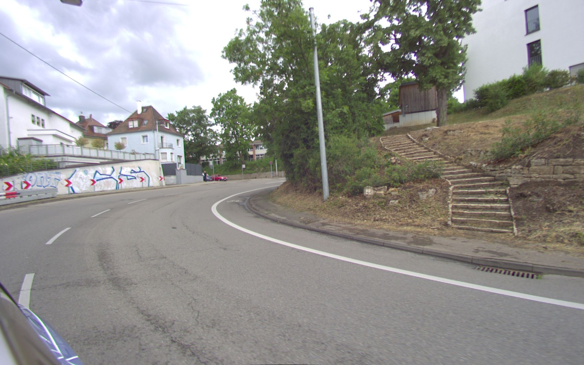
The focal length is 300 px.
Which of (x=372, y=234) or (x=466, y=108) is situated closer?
(x=372, y=234)

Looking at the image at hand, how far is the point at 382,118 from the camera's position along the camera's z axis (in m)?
21.3

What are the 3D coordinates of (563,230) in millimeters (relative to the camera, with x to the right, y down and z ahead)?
(6449, 1104, 7090)

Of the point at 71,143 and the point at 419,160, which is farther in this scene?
the point at 71,143

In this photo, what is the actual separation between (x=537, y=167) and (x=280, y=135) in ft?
40.1

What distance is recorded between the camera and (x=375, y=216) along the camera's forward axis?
34.3 ft

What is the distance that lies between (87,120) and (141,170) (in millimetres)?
29551

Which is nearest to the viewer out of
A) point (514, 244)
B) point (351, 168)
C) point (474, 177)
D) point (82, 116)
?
point (514, 244)

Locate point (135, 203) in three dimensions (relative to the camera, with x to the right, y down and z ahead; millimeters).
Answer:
(-10562, 1468, 21057)

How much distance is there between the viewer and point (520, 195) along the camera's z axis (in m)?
8.73

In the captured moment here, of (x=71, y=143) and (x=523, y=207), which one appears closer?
(x=523, y=207)

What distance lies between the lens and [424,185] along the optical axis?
11.1m

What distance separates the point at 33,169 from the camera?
2477cm

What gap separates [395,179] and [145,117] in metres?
50.1

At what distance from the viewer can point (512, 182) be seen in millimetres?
9928

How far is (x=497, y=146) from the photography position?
1277cm

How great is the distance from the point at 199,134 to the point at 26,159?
156ft

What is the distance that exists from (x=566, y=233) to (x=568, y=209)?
96 cm

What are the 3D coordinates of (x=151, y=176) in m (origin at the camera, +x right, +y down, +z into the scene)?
(-17.49, -0.60, 38.97)

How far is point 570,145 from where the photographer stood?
893 centimetres

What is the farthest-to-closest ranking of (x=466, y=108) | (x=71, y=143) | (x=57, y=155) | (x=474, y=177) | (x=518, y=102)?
(x=71, y=143) > (x=57, y=155) > (x=466, y=108) > (x=518, y=102) > (x=474, y=177)

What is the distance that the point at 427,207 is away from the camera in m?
9.86

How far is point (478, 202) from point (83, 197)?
2626 centimetres
